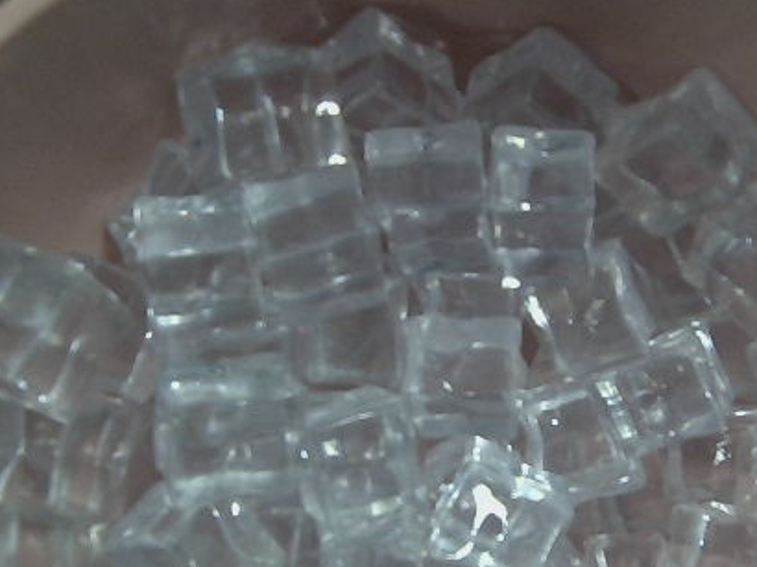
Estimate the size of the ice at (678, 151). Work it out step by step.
Real span ≈ 2.9 cm
Edges: (611, 191), (747, 111)
Span in pixels = √((747 − 611)² + (191 − 111)²) = 158 px
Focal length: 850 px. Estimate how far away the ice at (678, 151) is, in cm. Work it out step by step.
Depth = focal length × real span ÷ span in pixels = 850 × 2.9 ÷ 158 = 15.6 cm
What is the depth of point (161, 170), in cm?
16.2
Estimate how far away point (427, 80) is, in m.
0.168
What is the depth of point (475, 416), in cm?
17.8
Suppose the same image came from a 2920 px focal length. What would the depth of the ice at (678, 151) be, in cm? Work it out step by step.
Depth = focal length × real span ÷ span in pixels = 2920 × 2.9 ÷ 158 = 53.6 cm
